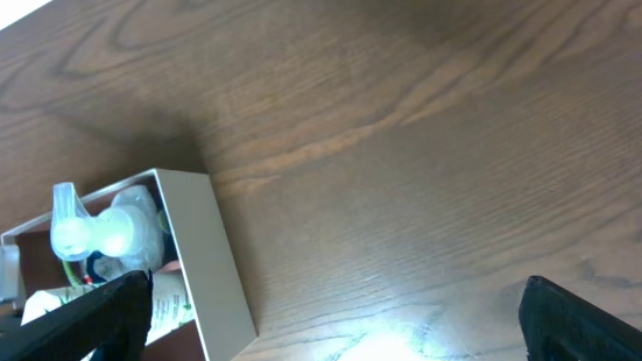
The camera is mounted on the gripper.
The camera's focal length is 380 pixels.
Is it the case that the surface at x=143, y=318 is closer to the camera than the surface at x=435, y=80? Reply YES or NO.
YES
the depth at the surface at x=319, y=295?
It's 0.396 meters away.
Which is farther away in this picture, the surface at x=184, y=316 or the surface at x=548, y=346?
The surface at x=184, y=316.
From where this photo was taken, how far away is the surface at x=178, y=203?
About 0.358 meters from the camera.
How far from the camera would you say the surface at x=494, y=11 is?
The depth is 0.362 meters.
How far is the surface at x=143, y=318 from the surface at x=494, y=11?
About 0.399 meters.
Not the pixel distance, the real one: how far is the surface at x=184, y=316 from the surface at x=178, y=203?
Roughly 0.102 meters in a straight line.
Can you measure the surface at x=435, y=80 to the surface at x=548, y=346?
About 0.329 meters, straight-line.
